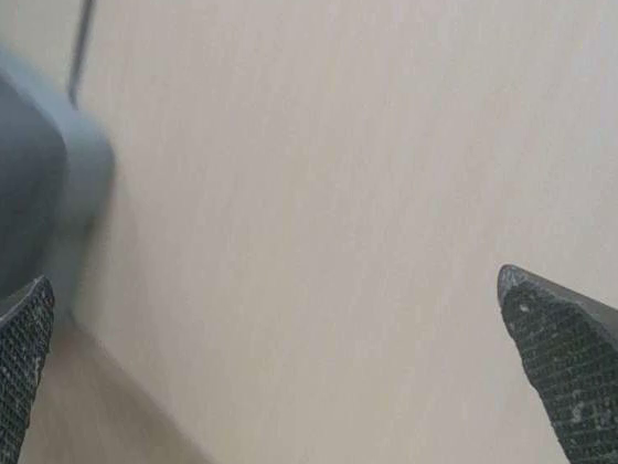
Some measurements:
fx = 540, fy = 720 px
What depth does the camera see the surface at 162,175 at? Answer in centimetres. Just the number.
82.0

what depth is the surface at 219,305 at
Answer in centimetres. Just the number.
80.7

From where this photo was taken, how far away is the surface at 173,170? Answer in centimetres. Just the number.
80.8

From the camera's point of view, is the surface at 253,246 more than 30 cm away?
Yes

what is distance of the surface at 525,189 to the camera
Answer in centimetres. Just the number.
58.9

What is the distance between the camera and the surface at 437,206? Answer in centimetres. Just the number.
63.4

